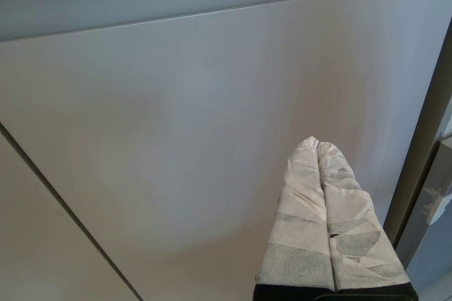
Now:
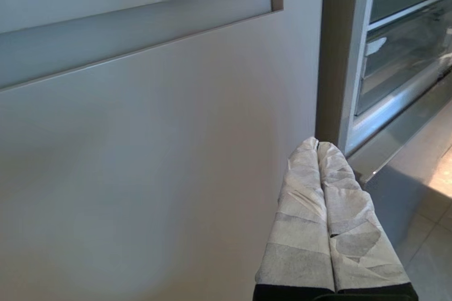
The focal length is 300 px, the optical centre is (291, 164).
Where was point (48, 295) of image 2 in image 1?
[218, 171]
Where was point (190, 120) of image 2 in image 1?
[340, 61]
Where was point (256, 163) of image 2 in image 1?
[371, 117]
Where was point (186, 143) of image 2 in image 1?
[332, 81]
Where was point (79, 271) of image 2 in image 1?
[238, 161]
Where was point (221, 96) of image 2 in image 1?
[366, 47]
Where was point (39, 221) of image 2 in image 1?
[234, 110]
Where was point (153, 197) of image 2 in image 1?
[297, 119]
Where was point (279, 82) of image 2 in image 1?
[410, 47]
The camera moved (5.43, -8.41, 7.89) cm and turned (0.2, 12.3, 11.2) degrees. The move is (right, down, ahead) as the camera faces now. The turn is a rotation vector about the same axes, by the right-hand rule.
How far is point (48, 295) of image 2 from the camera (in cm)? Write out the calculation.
Match in image 1: (218, 171)
Lens distortion: small
Without the rotation = (218, 171) rotated by (-0.2, -12.3, -11.2) degrees = (148, 194)
Disparity in y = 194 - 295 = -101 px
Pixels from centre = 194 - 164 = 30 px
Depth = (focal length * move down - pixels from centre * move ahead) / disparity = (300 * (-8.41) - 30 * 7.89) / (-101) = (-2523 - 236.7) / (-101) = -2759.7 / (-101) = 27.3 cm
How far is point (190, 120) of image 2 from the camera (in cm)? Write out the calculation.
Match in image 1: (340, 61)
Lens distortion: small
Without the rotation = (340, 61) rotated by (-0.2, -12.3, -11.2) degrees = (255, 61)
Disparity in x = 255 - 190 = 65 px
Pixels from centre = 255 - 291 = -36 px
Depth = (focal length * move right - pixels from centre * move ahead) / disparity = (300 * 5.43 - (-36) * 7.89) / 65 = (1629 - (-284.04)) / 65 = 1913.04 / 65 = 29.4 cm
